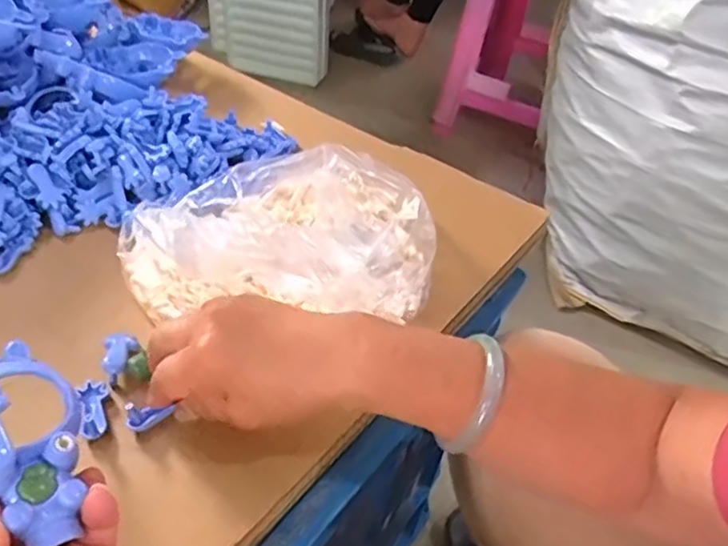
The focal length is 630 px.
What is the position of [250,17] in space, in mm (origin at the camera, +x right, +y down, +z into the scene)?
(-291, -655, 1620)

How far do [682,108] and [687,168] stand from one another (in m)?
0.081

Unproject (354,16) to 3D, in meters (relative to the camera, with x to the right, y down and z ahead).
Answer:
(-0.030, -0.793, 1.956)

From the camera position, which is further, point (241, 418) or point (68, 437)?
point (241, 418)

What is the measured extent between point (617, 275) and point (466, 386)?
76.2 centimetres

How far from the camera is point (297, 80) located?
66.76 inches

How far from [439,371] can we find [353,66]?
5.118 ft

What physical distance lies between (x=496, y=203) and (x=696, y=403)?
0.259m

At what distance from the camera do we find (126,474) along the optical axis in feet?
1.140

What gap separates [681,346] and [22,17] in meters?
0.996

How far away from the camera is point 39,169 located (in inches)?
18.88

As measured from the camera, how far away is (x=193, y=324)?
13.36 inches

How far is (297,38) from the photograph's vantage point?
1593 millimetres

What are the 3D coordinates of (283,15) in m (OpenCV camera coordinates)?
(-0.199, -0.639, 1.570)

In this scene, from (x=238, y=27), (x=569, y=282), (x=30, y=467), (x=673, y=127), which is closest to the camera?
(x=30, y=467)

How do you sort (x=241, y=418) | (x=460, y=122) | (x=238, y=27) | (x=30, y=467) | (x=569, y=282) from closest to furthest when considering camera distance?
1. (x=30, y=467)
2. (x=241, y=418)
3. (x=569, y=282)
4. (x=460, y=122)
5. (x=238, y=27)

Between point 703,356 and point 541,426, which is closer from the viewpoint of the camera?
point 541,426

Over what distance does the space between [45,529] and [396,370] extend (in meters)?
0.171

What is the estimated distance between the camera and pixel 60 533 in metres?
0.271

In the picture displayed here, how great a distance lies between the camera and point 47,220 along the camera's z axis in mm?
478

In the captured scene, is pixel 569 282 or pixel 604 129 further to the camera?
pixel 569 282

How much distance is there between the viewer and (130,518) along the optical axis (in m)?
0.328

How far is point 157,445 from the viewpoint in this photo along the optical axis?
0.360 metres
